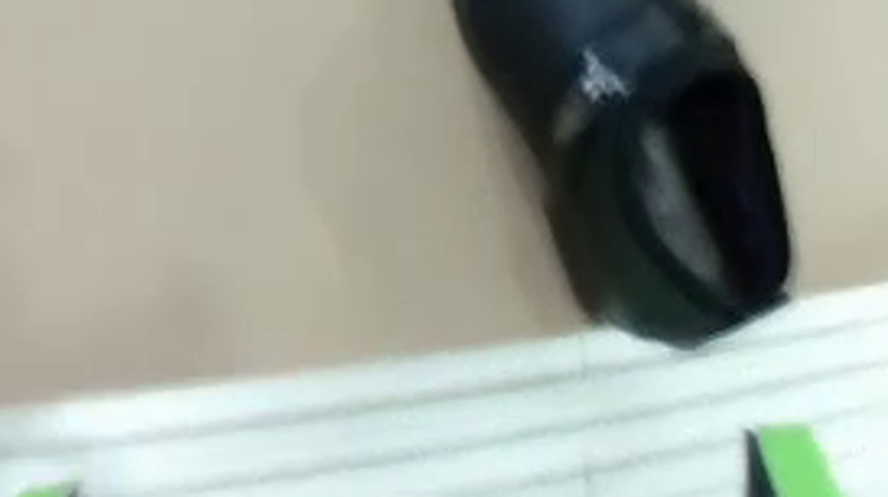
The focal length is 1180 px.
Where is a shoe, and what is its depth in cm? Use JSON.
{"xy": [632, 99], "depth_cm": 44.5}
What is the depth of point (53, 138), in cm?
44.8
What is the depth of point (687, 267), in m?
0.457
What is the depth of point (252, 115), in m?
0.478
